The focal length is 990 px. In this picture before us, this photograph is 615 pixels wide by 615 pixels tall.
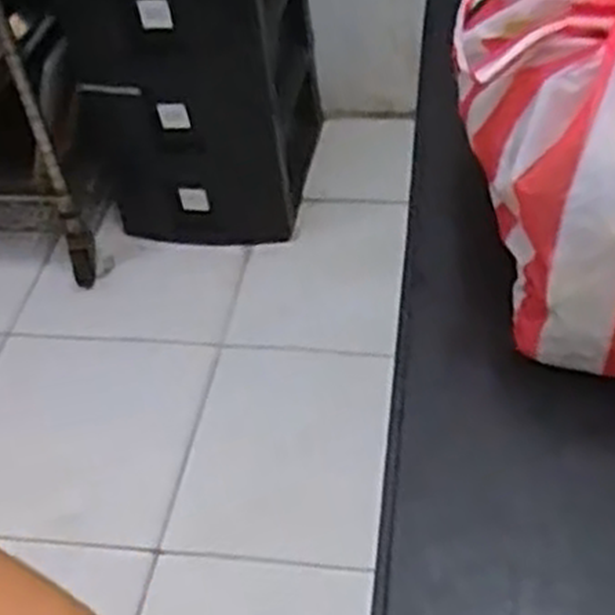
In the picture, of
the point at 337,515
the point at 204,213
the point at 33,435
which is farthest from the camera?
the point at 204,213

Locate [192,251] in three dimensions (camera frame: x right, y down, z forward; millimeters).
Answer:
(-223, -110, 1944)

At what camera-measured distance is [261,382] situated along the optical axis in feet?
5.52

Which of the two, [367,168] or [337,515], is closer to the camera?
[337,515]

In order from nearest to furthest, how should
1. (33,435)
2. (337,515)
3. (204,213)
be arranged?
1. (337,515)
2. (33,435)
3. (204,213)

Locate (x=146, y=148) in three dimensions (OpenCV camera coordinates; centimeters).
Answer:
(-29.2, -29.1, 181.1)

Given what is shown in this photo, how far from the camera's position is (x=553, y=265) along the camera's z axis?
64.4cm

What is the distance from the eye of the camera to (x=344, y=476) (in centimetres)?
154.8

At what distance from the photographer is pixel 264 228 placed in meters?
1.92

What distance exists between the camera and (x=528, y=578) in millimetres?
622

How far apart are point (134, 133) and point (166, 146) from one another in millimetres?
61

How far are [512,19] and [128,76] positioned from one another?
1.10m

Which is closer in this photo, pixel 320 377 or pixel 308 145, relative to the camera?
pixel 320 377

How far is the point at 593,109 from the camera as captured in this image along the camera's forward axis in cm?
62.2

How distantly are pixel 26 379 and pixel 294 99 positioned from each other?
0.73m

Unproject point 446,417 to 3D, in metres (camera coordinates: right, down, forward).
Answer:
(0.101, 0.079, 0.720)

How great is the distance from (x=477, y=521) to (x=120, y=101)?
1.27m

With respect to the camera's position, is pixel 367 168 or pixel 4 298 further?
pixel 367 168

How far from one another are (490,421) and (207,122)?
1.18 meters

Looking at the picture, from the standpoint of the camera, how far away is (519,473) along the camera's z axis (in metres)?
0.67

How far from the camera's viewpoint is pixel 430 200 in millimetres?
839

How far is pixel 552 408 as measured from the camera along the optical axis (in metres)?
0.69

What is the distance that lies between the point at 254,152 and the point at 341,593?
79.4cm
